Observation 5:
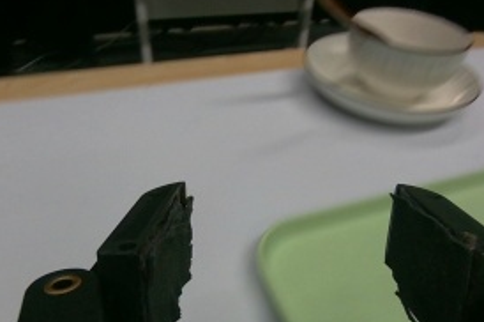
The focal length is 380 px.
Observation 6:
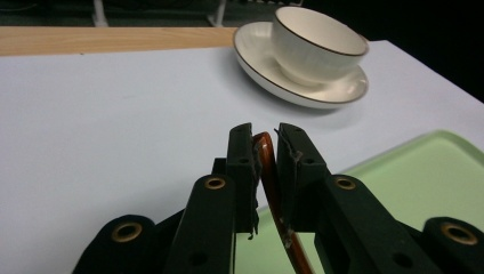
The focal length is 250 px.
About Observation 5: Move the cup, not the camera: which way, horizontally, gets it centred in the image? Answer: Left
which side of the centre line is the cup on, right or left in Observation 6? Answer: Right
